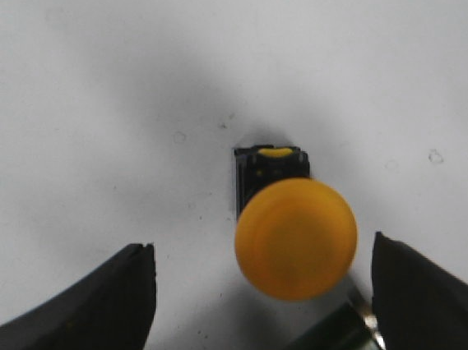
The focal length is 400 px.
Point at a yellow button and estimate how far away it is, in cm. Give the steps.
Pixel: (297, 235)
Opposite edges: (235, 239), (356, 239)
Span in the image = 356 - 235 = 121 px
Real span ≈ 3.8 cm
Depth = focal length * real span / span in the image = 400 * 3.8 / 121 = 12.6 cm
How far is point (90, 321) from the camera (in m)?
0.079
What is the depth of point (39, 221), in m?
0.182
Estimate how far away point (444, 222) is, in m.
0.218
